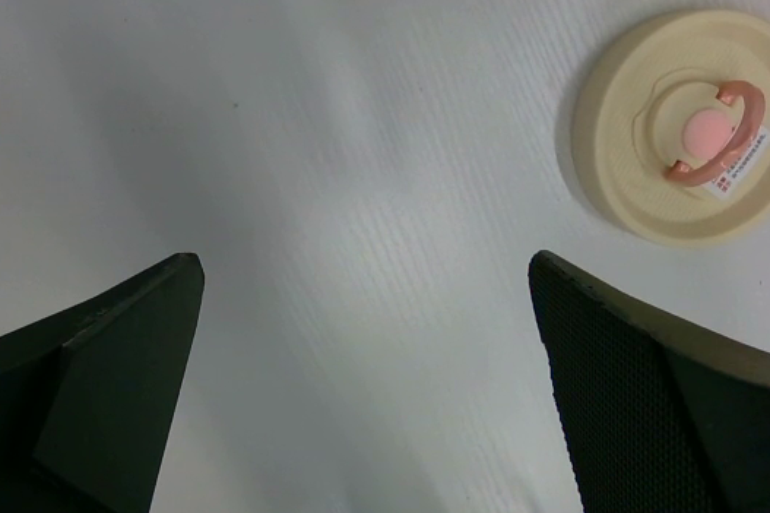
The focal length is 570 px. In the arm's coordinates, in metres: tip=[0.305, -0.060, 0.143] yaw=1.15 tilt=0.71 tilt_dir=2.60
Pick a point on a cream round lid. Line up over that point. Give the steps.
Cream round lid: at (694, 113)
Where the gripper would land: (336, 190)
Offset right in the image ≈ 0.169 m
Offset up in the image ≈ 0.035 m
Image right, in the arm's axes = (cos(yaw), sin(yaw)) = (cos(1.15), sin(1.15)) = (0.408, 0.913)
Image up, in the arm's axes = (-sin(yaw), cos(yaw)) = (-0.913, 0.408)
Move = offset right · image right + offset up · image up = 0.169 · (0.408, 0.913) + 0.035 · (-0.913, 0.408) = (0.037, 0.169) m
Target = tip + move = (0.305, -0.060) + (0.037, 0.169) = (0.342, 0.109) m
Length of the move = √(0.037² + 0.169²) = 0.173 m
Lined up already (within 0.02 m)? 0.173 ≥ 0.02, so no
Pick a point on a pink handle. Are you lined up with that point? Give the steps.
Pink handle: at (681, 174)
Where the gripper would land: (336, 190)
Offset right in the image ≈ 0.165 m
Offset up in the image ≈ 0.007 m
Image right, in the arm's axes = (cos(yaw), sin(yaw)) = (cos(1.15), sin(1.15)) = (0.408, 0.913)
Image up, in the arm's axes = (-sin(yaw), cos(yaw)) = (-0.913, 0.408)
Move = offset right · image right + offset up · image up = 0.165 · (0.408, 0.913) + 0.007 · (-0.913, 0.408) = (0.061, 0.154) m
Target = tip + move = (0.305, -0.060) + (0.061, 0.154) = (0.366, 0.094) m
Length of the move = √(0.061² + 0.154²) = 0.166 m
Lined up (within 0.02 m)? 0.166 ≥ 0.02, so no
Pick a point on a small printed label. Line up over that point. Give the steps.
Small printed label: at (721, 189)
Where the gripper would land: (336, 190)
Offset right in the image ≈ 0.188 m
Offset up in the image ≈ -0.002 m
Image right, in the arm's axes = (cos(yaw), sin(yaw)) = (cos(1.15), sin(1.15)) = (0.408, 0.913)
Image up, in the arm's axes = (-sin(yaw), cos(yaw)) = (-0.913, 0.408)
Move = offset right · image right + offset up · image up = 0.188 · (0.408, 0.913) + (-0.002) · (-0.913, 0.408) = (0.079, 0.171) m
Target = tip + move = (0.305, -0.060) + (0.079, 0.171) = (0.384, 0.111) m
Length of the move = √(0.079² + 0.171²) = 0.188 m
Lined up already (within 0.02 m)? 0.188 ≥ 0.02, so no
